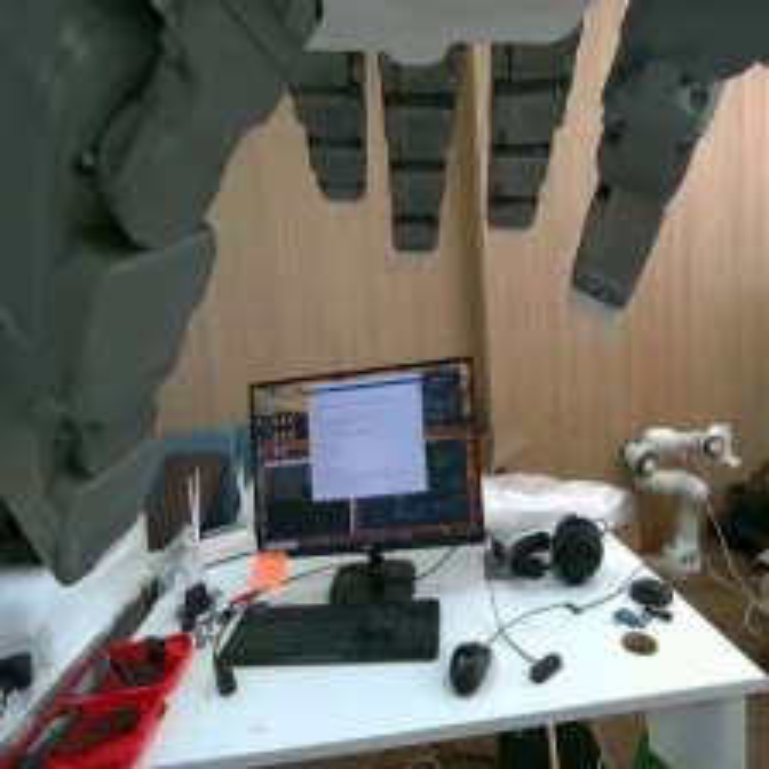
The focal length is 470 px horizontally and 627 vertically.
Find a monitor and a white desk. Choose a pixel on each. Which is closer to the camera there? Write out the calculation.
Monitor: at (369, 454), depth ≈ 108.0 cm
White desk: at (513, 684), depth ≈ 78.3 cm
Comparison: 78.3 < 108.0
Answer: white desk
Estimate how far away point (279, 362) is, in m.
2.696
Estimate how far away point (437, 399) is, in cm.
106.5
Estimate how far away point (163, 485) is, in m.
2.304
